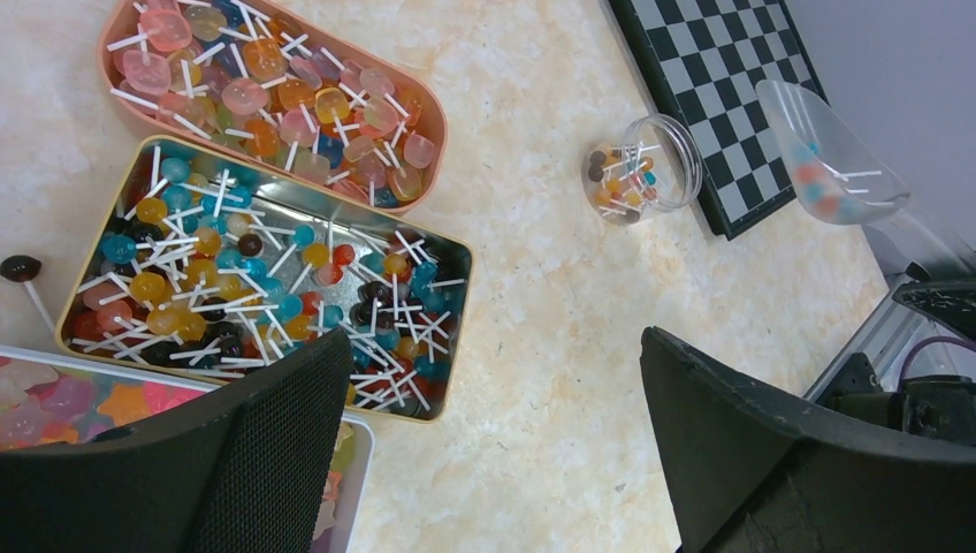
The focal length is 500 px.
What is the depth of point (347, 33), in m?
0.364
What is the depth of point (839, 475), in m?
0.063
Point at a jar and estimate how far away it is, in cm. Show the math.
Position in the image: (641, 169)
Edges: (588, 199), (696, 145)
Apparent span = sqrt((696 - 588)^2 + (199 - 145)^2) = 121 px
Physical span: about 10.8 cm
Distance from the camera = focal length * physical span / apparent span = 500 * 10.8 / 121 = 44.6 cm
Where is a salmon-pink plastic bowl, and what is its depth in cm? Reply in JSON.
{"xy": [120, 28], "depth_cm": 25.7}
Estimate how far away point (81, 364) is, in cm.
20.9
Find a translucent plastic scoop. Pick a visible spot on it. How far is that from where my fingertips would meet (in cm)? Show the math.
Where the fingertips would meet: pixel (496, 341), depth: about 14.9 cm
Translucent plastic scoop: pixel (852, 192), depth: about 31.1 cm
Ahead = object depth - fingertip depth = 31.1 - 14.9 = 16.2 cm
Right of the fingertips: about 22.5 cm
Down from the fingertips: about -7.2 cm
Total distance = sqrt(ahead^2 + right^2 + down^2) = sqrt(16.2^2 + 22.5^2 + (-7.2)^2) = 28.6 cm
